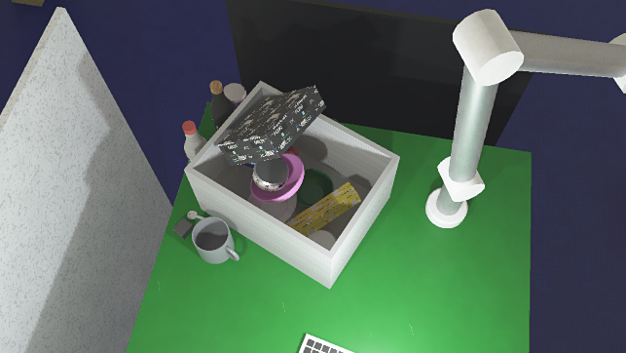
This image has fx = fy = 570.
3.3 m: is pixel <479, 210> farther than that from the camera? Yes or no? no
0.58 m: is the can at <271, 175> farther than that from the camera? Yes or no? yes
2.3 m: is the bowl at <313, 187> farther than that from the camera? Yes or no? no
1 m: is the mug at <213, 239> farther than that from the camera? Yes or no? yes
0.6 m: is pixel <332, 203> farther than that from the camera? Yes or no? yes
